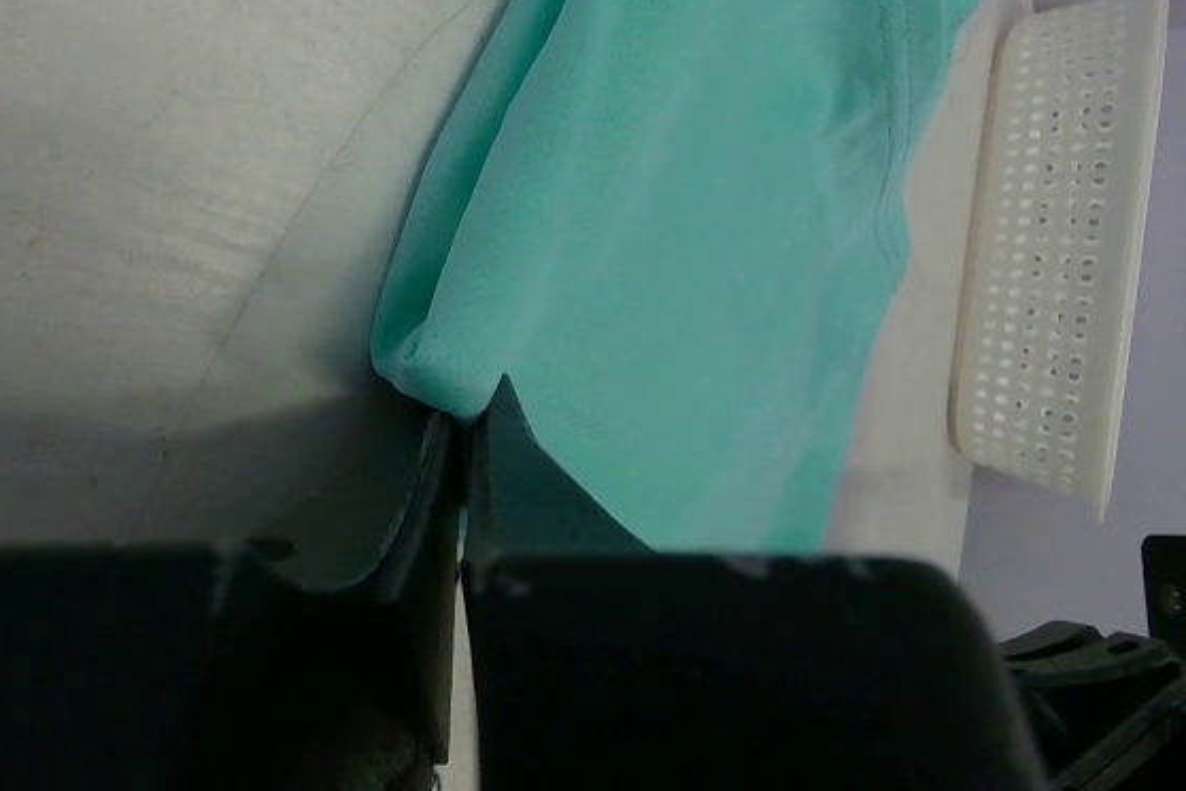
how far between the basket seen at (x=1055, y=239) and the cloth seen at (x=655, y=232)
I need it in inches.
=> Around 17.1 in
